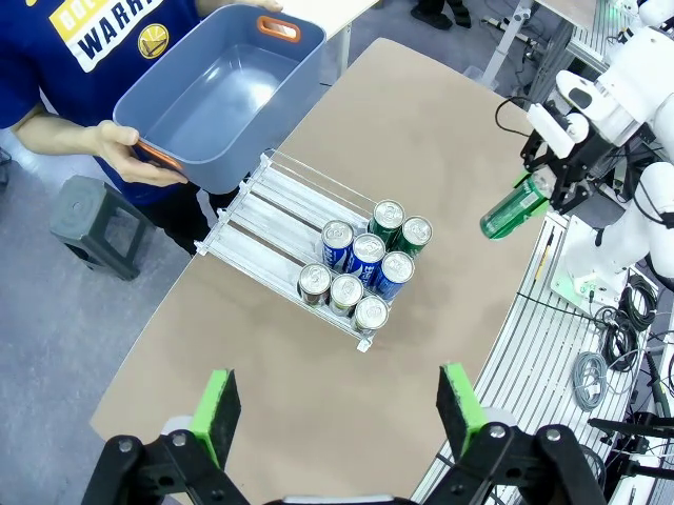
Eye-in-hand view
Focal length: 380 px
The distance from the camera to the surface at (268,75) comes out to 0.584m.
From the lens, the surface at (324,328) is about 0.691m away.
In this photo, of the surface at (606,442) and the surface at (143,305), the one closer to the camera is the surface at (606,442).
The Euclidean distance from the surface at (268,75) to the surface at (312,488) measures 0.732m.
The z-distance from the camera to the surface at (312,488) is 0.603m.
